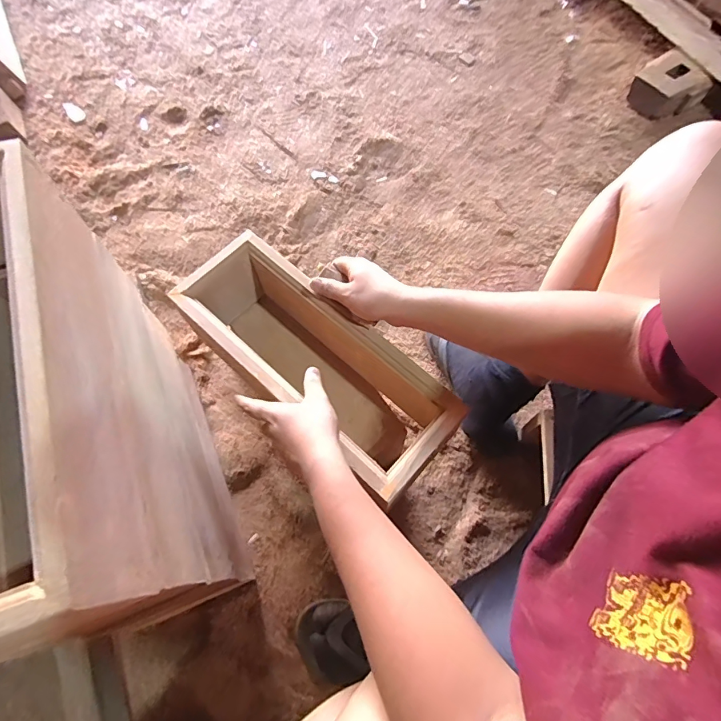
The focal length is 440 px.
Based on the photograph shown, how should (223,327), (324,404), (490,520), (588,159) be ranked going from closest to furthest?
(324,404)
(223,327)
(490,520)
(588,159)

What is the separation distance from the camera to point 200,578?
0.451m

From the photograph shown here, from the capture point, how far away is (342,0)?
4.208ft

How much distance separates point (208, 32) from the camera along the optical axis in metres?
1.215

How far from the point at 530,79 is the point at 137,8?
1117mm

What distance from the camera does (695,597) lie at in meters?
0.211

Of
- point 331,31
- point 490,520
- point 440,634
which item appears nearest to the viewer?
point 440,634

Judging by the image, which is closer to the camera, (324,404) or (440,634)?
(440,634)

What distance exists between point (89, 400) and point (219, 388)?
0.475 meters

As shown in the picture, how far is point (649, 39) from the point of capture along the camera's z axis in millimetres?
1045

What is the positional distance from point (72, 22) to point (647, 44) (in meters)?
1.492

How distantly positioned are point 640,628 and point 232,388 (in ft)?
2.342

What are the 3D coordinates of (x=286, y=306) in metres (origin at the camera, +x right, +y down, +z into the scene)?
(-0.114, -0.083, 0.677)

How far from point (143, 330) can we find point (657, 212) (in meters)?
0.626

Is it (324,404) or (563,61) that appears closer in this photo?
(324,404)

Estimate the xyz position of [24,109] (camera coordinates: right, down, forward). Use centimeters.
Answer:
(-81.3, -60.8, 106.4)

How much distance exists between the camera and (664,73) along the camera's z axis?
95.5cm

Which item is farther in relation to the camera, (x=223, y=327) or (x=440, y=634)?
(x=223, y=327)

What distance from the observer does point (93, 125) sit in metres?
1.061

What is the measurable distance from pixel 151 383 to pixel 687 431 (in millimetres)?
528

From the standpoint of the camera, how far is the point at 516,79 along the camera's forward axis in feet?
3.679

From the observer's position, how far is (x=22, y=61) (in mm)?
1121

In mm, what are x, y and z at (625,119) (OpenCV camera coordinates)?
(602, -546, 996)
